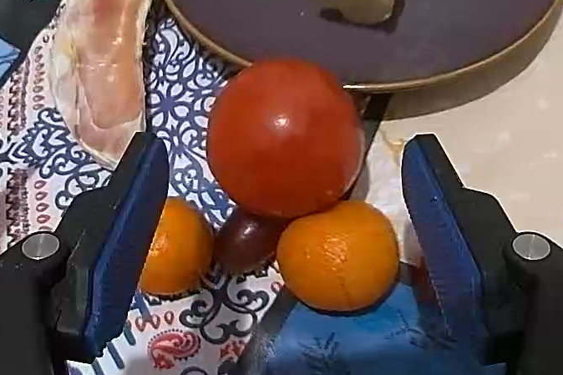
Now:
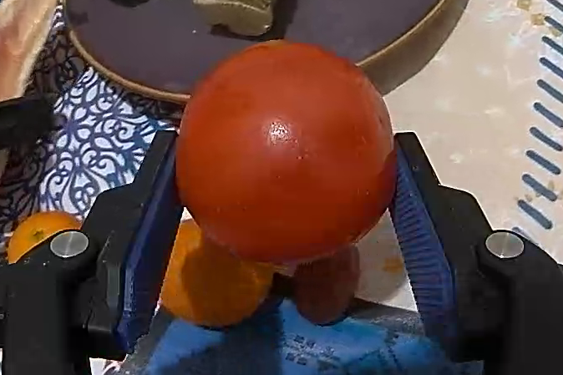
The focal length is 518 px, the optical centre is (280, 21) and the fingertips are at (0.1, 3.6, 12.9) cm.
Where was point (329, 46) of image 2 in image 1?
[440, 42]
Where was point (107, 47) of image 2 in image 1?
[212, 22]
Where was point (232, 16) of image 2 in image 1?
[350, 2]
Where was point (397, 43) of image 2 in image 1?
[514, 45]
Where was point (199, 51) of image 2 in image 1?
[305, 34]
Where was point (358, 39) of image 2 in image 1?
[468, 38]
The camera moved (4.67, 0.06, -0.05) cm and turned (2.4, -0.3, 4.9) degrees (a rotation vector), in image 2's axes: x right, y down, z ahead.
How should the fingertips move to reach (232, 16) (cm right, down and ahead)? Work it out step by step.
In image 1: (350, 2)
Lens distortion: small
With the camera's turn undone = (350, 2) rotated by (-2.4, 0.3, -4.9) degrees = (352, 18)
Parallax in x = 352 - 232 = 120 px
Pixels from centre = 352 - 280 = 72 px
Depth = (focal length * move right - pixels from centre * move ahead) / parallax = (518 * 4.67 - 72 * (-0.05)) / 120 = (2419.06 - (-3.6)) / 120 = 2422.66 / 120 = 20.2 cm
Right of the camera = (x - centre x) * depth / focal length = (232 - 280) * 20.2 / 518 = -1.9 cm
Down from the camera = (y - centre y) * depth / focal length = (16 - 21) * 20.2 / 518 = -0.2 cm
From the fingertips = (right, down, depth) - fingertips = (-1.9, -0.2, 20.2) - (0.1, 3.6, 12.9) = (-2.0, -3.8, 7.3) cm
Would the fingertips close on that exact spot? no
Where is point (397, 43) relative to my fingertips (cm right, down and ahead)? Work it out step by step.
In image 1: (514, 45)
Lens distortion: too large to triangulate
Depth by eye: about 17.3 cm
Right of the camera = (x - centre x) * depth / focal length = (397 - 280) * 17.3 / 518 = 3.9 cm
Down from the camera = (y - centre y) * depth / focal length = (43 - 21) * 17.3 / 518 = 0.7 cm
From the fingertips = (right, down, depth) - fingertips = (3.9, 0.7, 17.3) - (0.1, 3.6, 12.9) = (3.8, -2.9, 4.4) cm
Would the fingertips close on that exact spot? no
